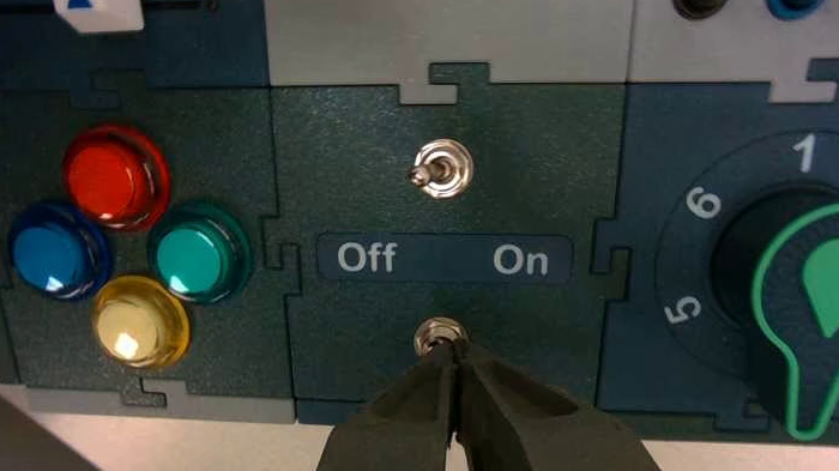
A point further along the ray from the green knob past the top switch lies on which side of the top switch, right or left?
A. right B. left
B
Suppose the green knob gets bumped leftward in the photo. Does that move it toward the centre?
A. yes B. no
A
